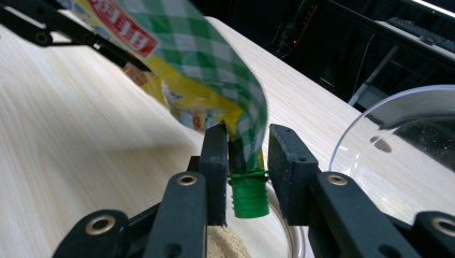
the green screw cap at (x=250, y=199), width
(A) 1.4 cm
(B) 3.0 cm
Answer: A
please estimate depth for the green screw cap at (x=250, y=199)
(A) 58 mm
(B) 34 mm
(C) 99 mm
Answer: C
